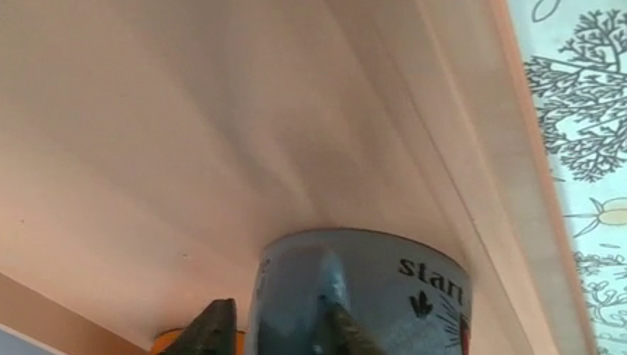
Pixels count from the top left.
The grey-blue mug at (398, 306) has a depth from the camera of 0.16 metres.
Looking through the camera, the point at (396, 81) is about 0.13 metres away.
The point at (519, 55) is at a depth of 0.13 metres.
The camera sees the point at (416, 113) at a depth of 0.13 metres.
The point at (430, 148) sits 0.14 metres from the camera.
